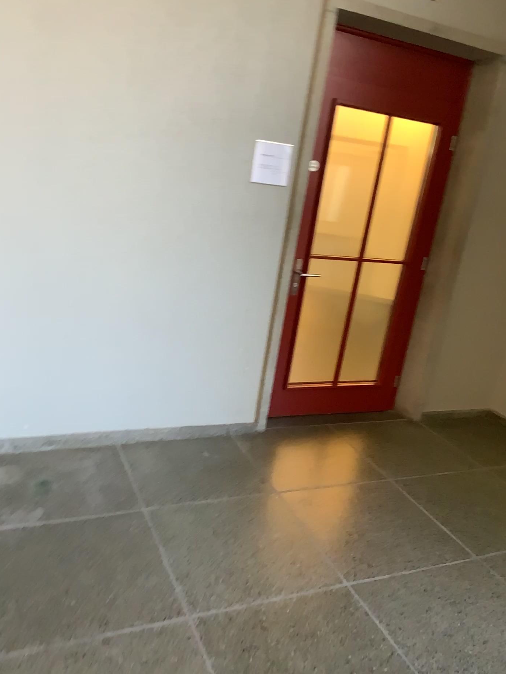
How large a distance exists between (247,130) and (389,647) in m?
2.43

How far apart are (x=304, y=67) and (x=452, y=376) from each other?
7.88 ft

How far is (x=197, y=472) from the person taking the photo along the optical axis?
309 cm

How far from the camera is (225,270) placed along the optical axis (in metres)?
3.22

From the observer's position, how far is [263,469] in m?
3.22

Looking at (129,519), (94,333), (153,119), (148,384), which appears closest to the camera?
(129,519)

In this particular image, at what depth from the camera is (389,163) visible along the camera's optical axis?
3.59 meters

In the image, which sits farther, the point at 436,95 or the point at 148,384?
the point at 436,95

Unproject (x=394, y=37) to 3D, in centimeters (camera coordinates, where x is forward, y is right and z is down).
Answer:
(321, 79, -166)

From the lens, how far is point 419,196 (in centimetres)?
378

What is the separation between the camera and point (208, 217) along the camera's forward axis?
121 inches

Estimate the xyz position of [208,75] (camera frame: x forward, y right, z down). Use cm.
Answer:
(283, -22, -128)

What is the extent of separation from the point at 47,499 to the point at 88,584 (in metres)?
0.60

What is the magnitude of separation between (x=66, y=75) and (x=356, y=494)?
8.16 feet

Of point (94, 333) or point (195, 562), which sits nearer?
point (195, 562)

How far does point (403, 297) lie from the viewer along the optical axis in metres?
3.99

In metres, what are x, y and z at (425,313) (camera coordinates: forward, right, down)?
(3.96, 1.17, -0.16)

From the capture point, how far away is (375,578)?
8.09 ft

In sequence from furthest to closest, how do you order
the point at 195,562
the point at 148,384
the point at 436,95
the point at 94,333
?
1. the point at 436,95
2. the point at 148,384
3. the point at 94,333
4. the point at 195,562

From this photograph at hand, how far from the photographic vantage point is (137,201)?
2.90m

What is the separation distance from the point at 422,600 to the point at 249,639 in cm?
77

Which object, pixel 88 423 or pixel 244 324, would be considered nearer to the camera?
pixel 88 423

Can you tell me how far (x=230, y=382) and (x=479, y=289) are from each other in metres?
1.89
